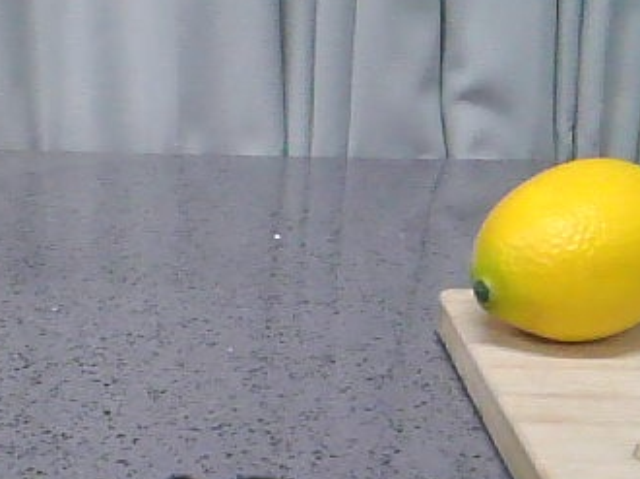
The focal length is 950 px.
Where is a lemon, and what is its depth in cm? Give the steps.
Pixel: (584, 247)
Endpoints: (583, 159), (583, 340)
Size in pixels = 340 − 159 = 181 px
True size ≈ 6.8 cm
Depth = focal length × true size ÷ size in pixels = 950 × 6.8 ÷ 181 = 35.7 cm
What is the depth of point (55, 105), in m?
0.730
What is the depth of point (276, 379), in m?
0.373
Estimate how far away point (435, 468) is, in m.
0.313
